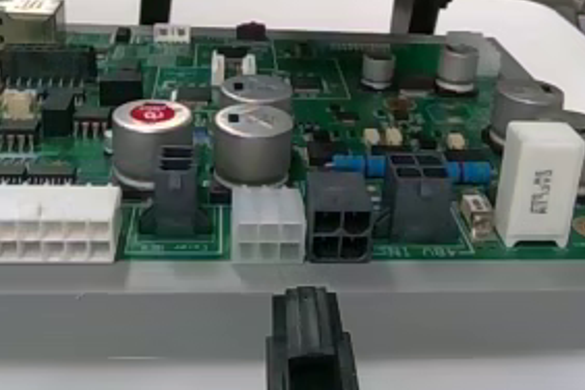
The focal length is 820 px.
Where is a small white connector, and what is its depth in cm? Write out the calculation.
Location: (262, 225)
Edge pixels: (233, 225), (305, 225)
Apparent span = 305 - 233 = 72 px
Actual span ≈ 1.4 cm
Distance = focal length * actual span / apparent span = 820 * 1.4 / 72 = 15.9 cm
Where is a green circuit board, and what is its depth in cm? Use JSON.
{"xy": [328, 90], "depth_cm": 24.6}
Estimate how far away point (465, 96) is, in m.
0.249
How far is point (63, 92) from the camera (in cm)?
22.2
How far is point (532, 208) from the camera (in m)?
0.167
